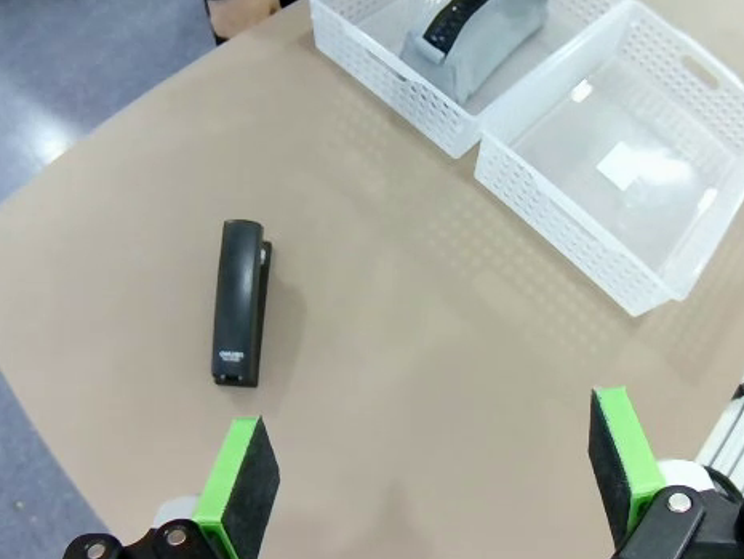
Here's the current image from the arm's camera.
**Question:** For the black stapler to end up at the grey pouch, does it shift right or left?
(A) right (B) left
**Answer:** A

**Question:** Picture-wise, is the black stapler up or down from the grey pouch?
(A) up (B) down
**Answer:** B

